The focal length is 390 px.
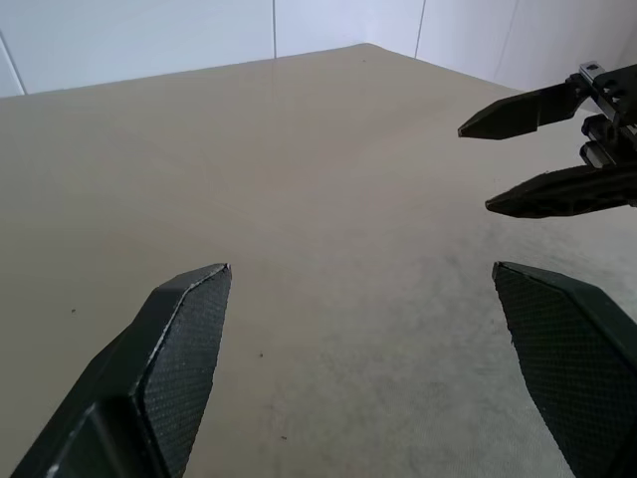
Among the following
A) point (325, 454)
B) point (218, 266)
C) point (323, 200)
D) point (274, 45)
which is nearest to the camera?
point (218, 266)

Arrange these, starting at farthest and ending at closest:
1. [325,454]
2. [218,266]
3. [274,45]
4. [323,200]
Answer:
1. [274,45]
2. [323,200]
3. [325,454]
4. [218,266]

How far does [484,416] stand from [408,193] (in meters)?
0.203

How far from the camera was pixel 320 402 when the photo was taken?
7.62 inches

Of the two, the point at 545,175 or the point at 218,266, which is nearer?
the point at 218,266

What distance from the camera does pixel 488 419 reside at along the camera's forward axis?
192mm

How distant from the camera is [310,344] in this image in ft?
0.723

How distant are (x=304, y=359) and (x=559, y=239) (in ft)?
0.761

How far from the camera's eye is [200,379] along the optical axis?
8.0cm

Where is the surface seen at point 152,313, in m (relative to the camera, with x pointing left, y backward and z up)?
(0.031, -0.071, -0.013)

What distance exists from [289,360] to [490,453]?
0.106 m

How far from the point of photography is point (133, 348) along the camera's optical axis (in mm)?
64

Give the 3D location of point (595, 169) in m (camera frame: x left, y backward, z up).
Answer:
(-0.135, -0.188, 0.036)

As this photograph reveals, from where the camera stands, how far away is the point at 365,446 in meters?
0.178

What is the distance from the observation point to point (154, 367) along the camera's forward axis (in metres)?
0.062

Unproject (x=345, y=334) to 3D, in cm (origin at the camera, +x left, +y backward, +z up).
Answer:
(-1.5, -22.7, -5.4)

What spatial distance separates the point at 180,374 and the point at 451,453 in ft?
0.510

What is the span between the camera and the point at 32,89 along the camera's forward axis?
499 mm

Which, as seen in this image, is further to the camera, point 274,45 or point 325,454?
point 274,45

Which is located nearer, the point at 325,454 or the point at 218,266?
the point at 218,266

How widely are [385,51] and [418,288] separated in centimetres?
68.4

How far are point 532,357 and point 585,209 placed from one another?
0.149 meters

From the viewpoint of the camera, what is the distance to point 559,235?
0.313 meters
